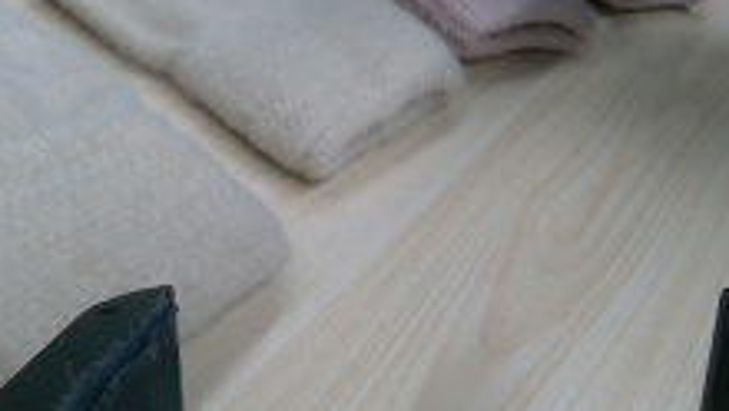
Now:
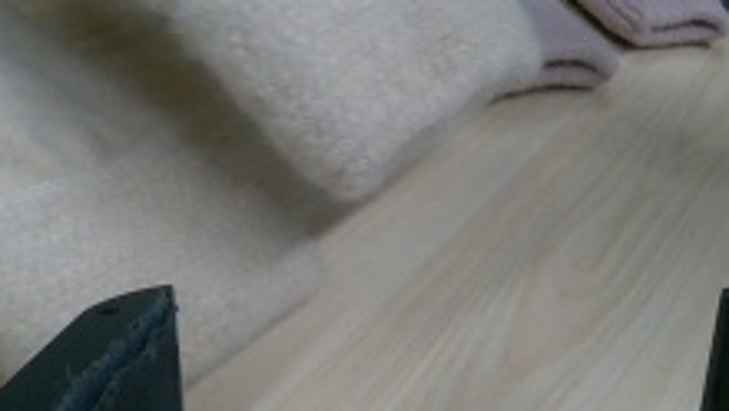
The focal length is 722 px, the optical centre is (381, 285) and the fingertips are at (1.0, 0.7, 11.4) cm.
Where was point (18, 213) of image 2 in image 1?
out of view
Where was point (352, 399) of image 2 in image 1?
[320, 385]
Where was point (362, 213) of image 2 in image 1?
[330, 184]
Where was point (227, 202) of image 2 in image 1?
[181, 173]
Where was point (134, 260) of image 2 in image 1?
[74, 238]
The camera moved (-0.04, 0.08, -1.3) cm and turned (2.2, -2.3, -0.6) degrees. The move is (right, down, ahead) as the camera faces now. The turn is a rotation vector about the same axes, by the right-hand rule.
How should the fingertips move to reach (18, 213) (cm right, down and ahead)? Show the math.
Match in image 1: out of view, so can't triangulate
Estimated depth ≈ 15.6 cm
Right of the camera = (x - centre x) × depth / focal length = (18 - 381) × 15.6 / 722 = -7.8 cm
Down from the camera = (y - centre y) × depth / focal length = (213 - 285) × 15.6 / 722 = -1.6 cm
Offset = (right, down, depth) - fingertips = (-7.8, -1.6, 15.6) - (1.0, 0.7, 11.4) = (-8.8, -2.3, 4.2) cm
Between the fingers? no
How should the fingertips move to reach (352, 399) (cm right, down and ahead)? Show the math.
Match in image 1: (320, 385)
Lens distortion: small
Without the rotation = (320, 385) rotated by (-2.2, 2.3, 0.6) degrees = (348, 413)
Shift in y = 413 - 399 = 14 px
Pixels from centre = 413 - 285 = 128 px
Depth = (focal length × move down - pixels from centre × move ahead) / shift = (722 × 0.08 - 128 × (-1.3)) / 14 = (57.76 - (-166.4)) / 14 = 224.16 / 14 = 16.0 cm
Right of the camera = (x - centre x) × depth / focal length = (352 - 381) × 16.0 / 722 = -0.6 cm
Down from the camera = (y - centre y) × depth / focal length = (399 - 285) × 16.0 / 722 = 2.5 cm
Offset = (right, down, depth) - fingertips = (-0.6, 2.5, 16.0) - (1.0, 0.7, 11.4) = (-1.6, 1.8, 4.6) cm
Between the fingers? no
